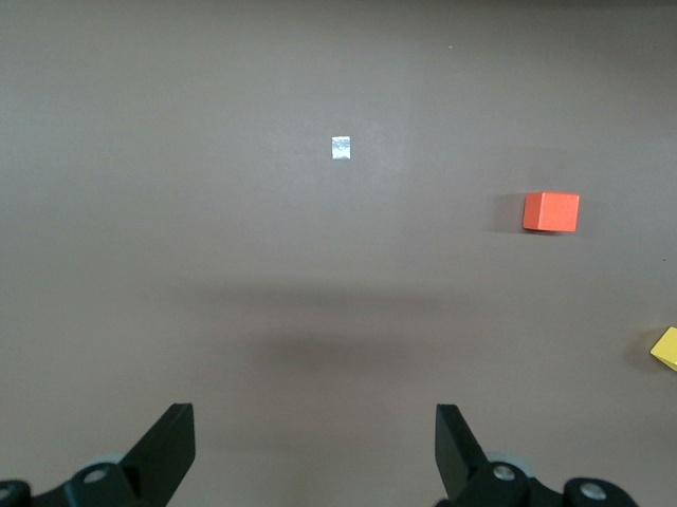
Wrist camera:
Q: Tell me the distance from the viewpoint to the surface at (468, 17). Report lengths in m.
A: about 0.537 m
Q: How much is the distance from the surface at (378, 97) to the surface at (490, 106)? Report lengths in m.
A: about 0.152 m
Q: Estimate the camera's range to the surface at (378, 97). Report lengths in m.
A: about 0.550 m
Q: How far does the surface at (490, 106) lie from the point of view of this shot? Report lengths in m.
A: about 0.552 m
